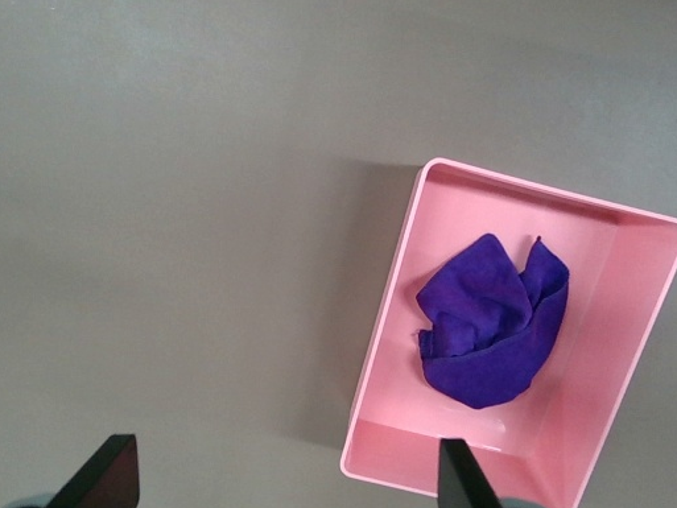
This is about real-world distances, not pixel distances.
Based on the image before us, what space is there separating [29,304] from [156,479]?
0.868 ft

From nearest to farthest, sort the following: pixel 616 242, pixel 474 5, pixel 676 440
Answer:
pixel 474 5, pixel 616 242, pixel 676 440

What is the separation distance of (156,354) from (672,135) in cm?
61.1

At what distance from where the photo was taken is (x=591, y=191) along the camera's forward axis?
0.547 meters

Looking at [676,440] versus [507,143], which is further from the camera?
[676,440]

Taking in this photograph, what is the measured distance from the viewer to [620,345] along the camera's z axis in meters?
0.504

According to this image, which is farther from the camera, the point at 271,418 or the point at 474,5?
the point at 271,418

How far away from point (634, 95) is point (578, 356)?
0.923 feet

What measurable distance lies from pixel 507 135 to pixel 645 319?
22.4cm

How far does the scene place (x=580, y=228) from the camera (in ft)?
1.816

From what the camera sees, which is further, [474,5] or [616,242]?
[616,242]

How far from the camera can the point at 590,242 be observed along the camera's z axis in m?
0.556

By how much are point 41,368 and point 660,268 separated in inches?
26.72

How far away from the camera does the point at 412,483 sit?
0.517m

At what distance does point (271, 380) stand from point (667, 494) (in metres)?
0.498

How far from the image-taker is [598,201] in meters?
0.461

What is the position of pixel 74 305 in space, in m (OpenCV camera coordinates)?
(-0.306, 0.060, 0.581)

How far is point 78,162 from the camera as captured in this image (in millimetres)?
547

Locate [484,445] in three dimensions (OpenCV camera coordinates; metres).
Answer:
(0.175, 0.229, 0.608)

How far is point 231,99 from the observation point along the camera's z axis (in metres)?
0.531

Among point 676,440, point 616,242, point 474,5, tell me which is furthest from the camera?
point 676,440

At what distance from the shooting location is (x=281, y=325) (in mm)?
582

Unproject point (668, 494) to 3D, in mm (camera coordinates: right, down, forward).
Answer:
(399, 291, 615)
